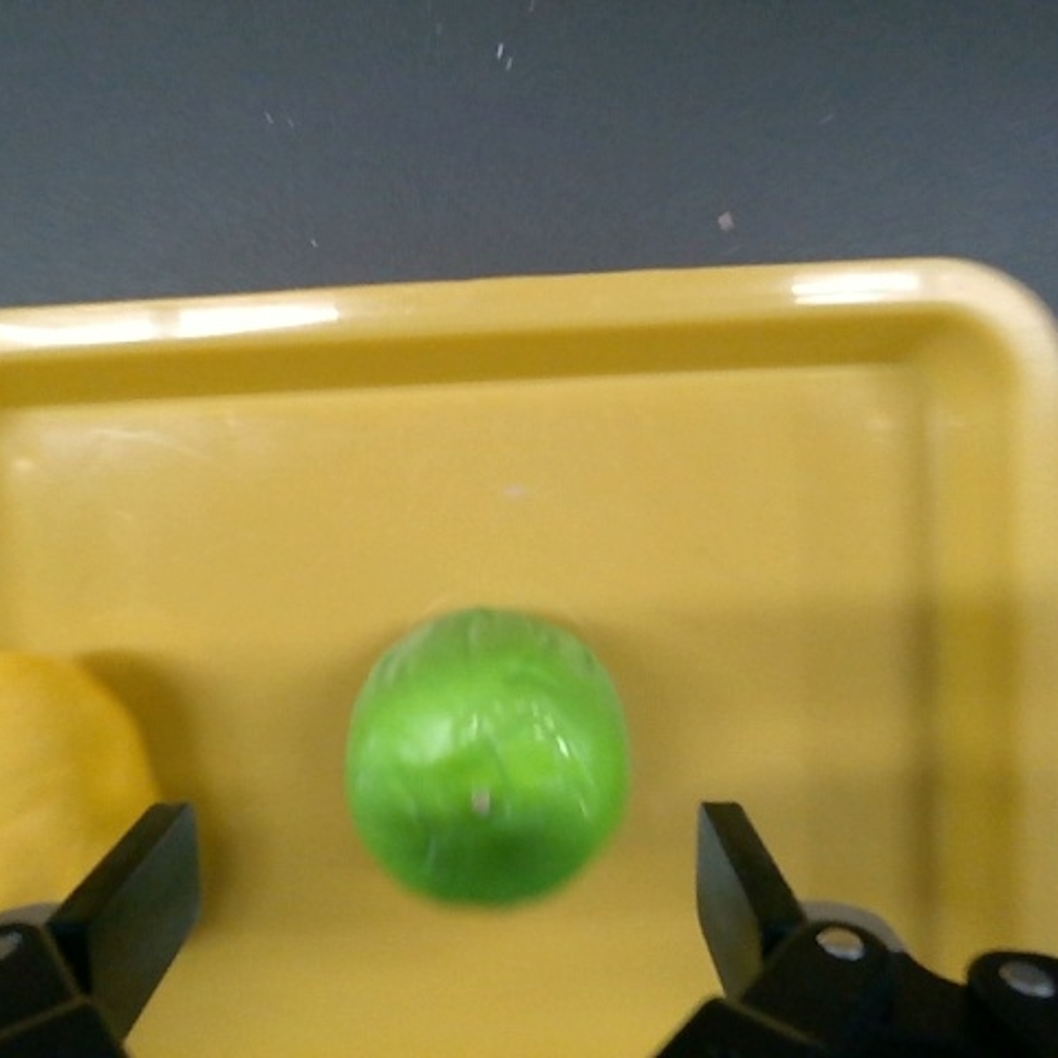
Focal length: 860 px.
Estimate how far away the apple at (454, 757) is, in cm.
20.3
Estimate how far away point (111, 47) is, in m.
0.25
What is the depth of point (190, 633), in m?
0.26
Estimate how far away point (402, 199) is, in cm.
25.1
